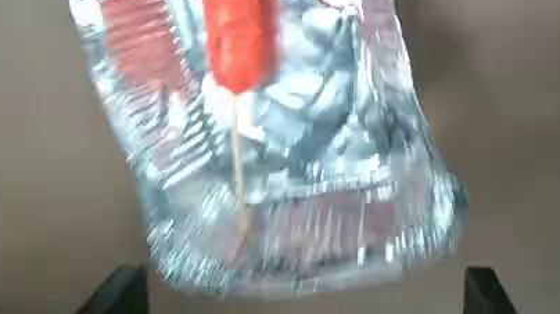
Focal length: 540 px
gripper translation to the sausages: 5 centimetres to the left, 8 centimetres up and 12 centimetres forward
the aluminum foil pan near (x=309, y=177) fingertip range: 13 centimetres
